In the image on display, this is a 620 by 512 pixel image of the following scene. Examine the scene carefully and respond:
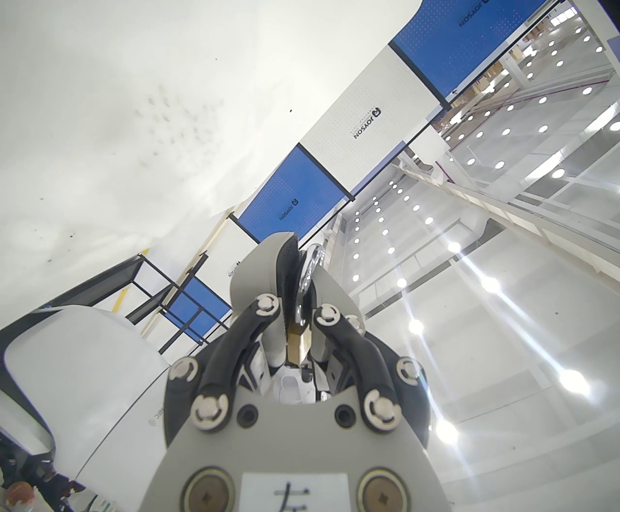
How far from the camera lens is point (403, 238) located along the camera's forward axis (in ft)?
31.401

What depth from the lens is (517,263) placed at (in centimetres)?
667.2

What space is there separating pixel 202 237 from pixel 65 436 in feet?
11.485

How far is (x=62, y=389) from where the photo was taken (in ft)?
1.020

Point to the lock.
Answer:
[296,341]

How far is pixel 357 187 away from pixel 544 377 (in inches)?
267.54

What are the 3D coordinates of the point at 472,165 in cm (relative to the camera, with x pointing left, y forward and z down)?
(-664.9, 874.3, -353.6)

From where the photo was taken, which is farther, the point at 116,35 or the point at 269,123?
the point at 269,123

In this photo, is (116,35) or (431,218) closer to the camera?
(116,35)

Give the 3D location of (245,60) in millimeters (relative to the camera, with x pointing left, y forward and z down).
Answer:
(47, 187, -164)

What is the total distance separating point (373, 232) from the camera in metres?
10.668

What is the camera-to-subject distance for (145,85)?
0.431ft

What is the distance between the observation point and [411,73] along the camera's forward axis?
2.370 meters

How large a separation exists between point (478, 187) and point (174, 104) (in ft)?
34.526

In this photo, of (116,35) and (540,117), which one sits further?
(540,117)

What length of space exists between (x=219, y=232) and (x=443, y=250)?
7914 mm

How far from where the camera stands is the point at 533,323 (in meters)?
5.808

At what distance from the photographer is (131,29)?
10.0 centimetres
